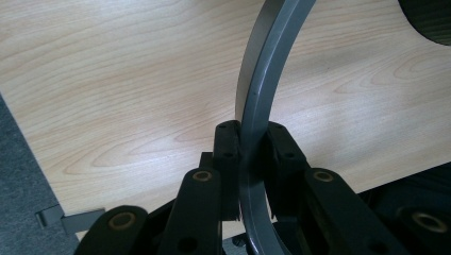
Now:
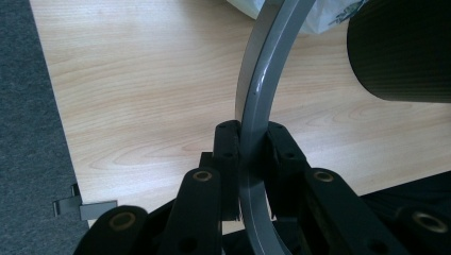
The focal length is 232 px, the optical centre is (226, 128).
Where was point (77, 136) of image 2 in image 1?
[40, 138]
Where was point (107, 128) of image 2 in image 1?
[76, 124]
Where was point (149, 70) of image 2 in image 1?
[115, 42]
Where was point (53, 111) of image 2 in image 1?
hidden
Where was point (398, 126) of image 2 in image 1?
out of view
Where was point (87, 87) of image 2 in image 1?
[39, 75]
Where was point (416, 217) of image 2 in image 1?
on the gripper
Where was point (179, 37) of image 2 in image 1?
out of view
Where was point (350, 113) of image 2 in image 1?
[396, 70]
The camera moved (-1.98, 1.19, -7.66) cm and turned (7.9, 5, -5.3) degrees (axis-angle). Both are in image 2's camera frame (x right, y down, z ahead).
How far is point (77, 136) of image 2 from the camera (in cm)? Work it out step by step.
Same point in image 1: (40, 138)
Lens distortion: small
With the camera's turn undone = (40, 138) rotated by (-7.9, -5, 5.3) degrees = (0, 153)
Disparity in x = 0 − 77 = -77 px
Pixels from centre = 0 − 226 = -226 px
Depth = (focal length × move right − pixels from centre × move ahead) / disparity = (232 × (-1.98) − (-226) × (-7.66)) / (-77) = (-459.36 − 1731.16) / (-77) = -2190.52 / (-77) = 28.4 cm
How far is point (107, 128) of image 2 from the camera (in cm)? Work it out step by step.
Same point in image 1: (76, 124)
Lens distortion: small
With the camera's turn undone = (76, 124) rotated by (-7.9, -5, 5.3) degrees = (45, 141)
Disparity in x = 45 − 107 = -62 px
Pixels from centre = 45 − 226 = -181 px
Depth = (focal length × move right − pixels from centre × move ahead) / disparity = (232 × (-1.98) − (-181) × (-7.66)) / (-62) = (-459.36 − 1386.46) / (-62) = -1845.82 / (-62) = 29.8 cm
